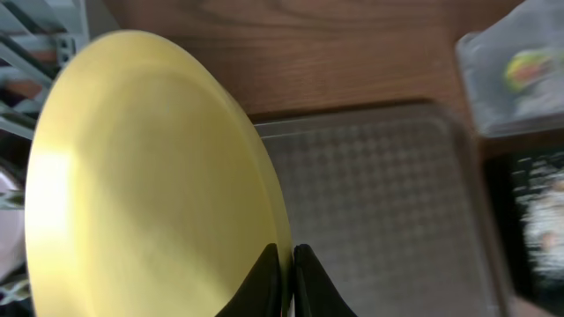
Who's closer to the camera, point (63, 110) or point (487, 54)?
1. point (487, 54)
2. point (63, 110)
2. point (63, 110)
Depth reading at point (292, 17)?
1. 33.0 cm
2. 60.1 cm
1. 33.0 cm
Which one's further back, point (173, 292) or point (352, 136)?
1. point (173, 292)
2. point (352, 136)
2. point (352, 136)
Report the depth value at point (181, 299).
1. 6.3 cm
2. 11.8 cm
2. 11.8 cm
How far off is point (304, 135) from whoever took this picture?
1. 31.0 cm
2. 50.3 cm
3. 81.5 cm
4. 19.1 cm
1. 31.0 cm
